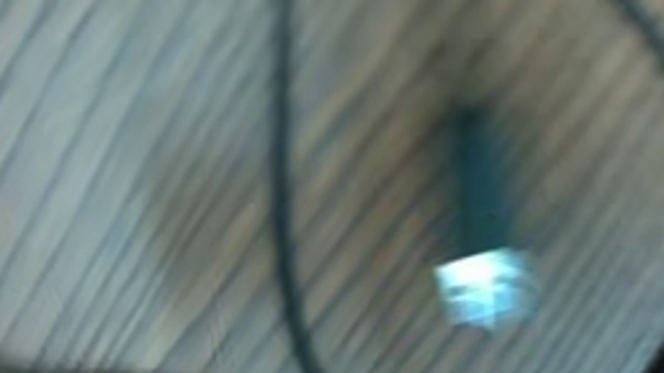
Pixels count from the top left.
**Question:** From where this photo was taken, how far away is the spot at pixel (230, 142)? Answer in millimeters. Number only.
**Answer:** 219

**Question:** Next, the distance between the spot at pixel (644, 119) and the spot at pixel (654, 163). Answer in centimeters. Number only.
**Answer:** 1.2

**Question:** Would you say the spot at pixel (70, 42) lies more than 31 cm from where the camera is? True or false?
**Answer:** False

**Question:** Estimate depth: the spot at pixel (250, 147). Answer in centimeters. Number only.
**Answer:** 21.9

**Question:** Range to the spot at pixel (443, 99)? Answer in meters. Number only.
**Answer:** 0.219

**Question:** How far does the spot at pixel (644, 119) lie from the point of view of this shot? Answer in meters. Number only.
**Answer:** 0.221

